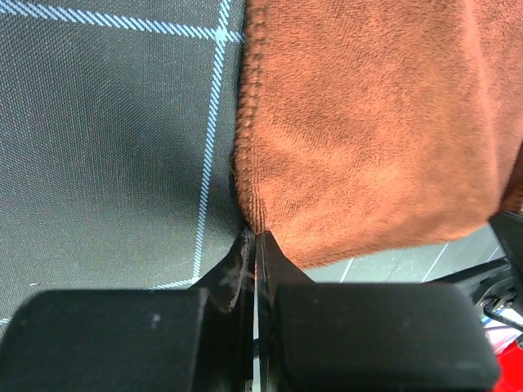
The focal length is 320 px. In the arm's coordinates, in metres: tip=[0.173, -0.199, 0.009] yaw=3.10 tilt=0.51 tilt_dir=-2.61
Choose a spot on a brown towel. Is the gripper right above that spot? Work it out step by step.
Brown towel: pixel (380, 113)
Going straight down, the gripper lands at: (254, 236)
Error right in the image ≈ 0.060 m
Error up in the image ≈ 0.051 m
Image right, in the arm's axes = (cos(yaw), sin(yaw)) = (cos(3.10), sin(3.10)) = (-0.999, 0.042)
Image up, in the arm's axes = (-sin(yaw), cos(yaw)) = (-0.042, -0.999)
Move = error right × image right + error up × image up = 0.060 × (-0.999, 0.042) + 0.051 × (-0.042, -0.999) = (-0.062, -0.048) m
New position = tip + move = (0.173, -0.199) + (-0.062, -0.048) = (0.111, -0.247) m
Distance to move = √((-0.062)² + (-0.048)²) = 0.078 m
Lined up (within 0.02 m)? 0.078 ≥ 0.02, so no
